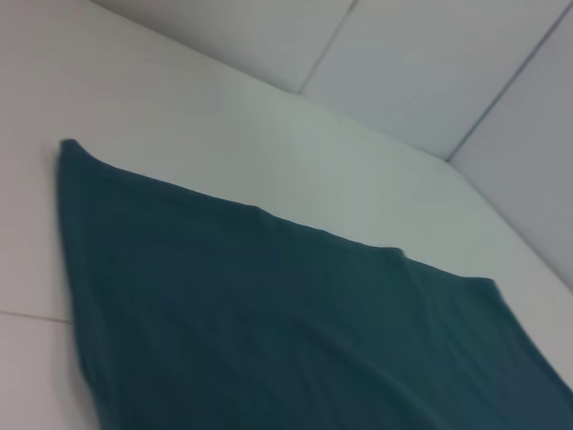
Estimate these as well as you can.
**How far from the camera would you say the point at 550,286 is?
A) 153 cm
B) 89 cm**
B) 89 cm

**How far from the camera would you say the point at 502,376 is?
A) 87 cm
B) 35 cm
C) 56 cm
D) 22 cm**
C) 56 cm

**Camera distance of the point at 303,338?
A) 22 cm
B) 43 cm
C) 11 cm
D) 83 cm**
B) 43 cm

**What's the camera's distance to the point at 273,45?
A) 46 cm
B) 91 cm**
B) 91 cm

**is the point at 410,333 closer than 30 cm to the camera
A) Yes
B) No**
B) No

**How much further from the lens than the point at 351,290 is the point at 522,232?
A) 51 cm
B) 91 cm**
A) 51 cm

**I want to know how far the point at 303,338 is from the point at 273,45.
A) 60 cm
B) 39 cm**
A) 60 cm

**Checking: how far is the point at 550,286 from the point at 502,376?
A) 16 cm
B) 39 cm
C) 61 cm
D) 25 cm**
B) 39 cm

